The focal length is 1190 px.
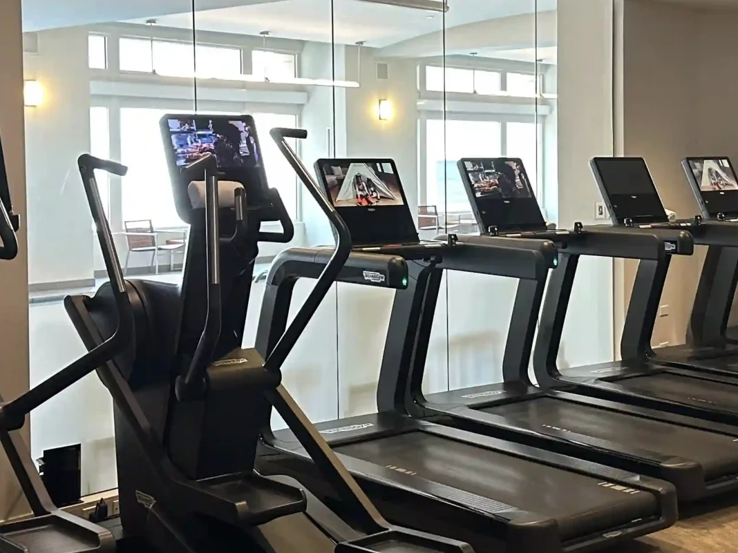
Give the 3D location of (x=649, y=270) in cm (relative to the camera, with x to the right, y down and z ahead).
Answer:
(173, -3, 725)

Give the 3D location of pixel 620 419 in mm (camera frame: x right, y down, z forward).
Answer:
(1271, 717, 5975)

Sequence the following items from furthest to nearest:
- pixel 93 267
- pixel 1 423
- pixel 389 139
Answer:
1. pixel 389 139
2. pixel 93 267
3. pixel 1 423

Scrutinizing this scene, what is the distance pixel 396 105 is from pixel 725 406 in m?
2.52

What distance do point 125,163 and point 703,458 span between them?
115 inches

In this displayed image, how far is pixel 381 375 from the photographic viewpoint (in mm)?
6062

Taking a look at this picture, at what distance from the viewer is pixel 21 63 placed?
4.88 metres

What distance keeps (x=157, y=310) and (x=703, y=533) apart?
2468 millimetres

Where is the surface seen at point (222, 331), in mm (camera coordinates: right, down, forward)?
(-489, 182, 4135)

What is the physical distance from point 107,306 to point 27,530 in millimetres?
1037

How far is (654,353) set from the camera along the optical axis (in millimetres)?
7544

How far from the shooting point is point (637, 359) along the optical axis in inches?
288

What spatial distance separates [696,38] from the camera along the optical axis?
845 cm

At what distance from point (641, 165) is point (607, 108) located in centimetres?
79

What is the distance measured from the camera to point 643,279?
732 cm

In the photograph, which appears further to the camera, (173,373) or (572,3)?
(572,3)

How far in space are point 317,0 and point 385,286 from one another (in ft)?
6.97

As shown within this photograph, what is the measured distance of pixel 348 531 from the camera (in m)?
4.23

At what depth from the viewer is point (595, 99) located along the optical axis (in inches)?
317

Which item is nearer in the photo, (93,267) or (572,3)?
(93,267)

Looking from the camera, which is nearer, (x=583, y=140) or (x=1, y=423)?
(x=1, y=423)

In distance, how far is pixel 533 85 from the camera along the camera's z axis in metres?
7.94

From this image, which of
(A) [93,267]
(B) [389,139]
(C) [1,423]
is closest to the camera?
(C) [1,423]
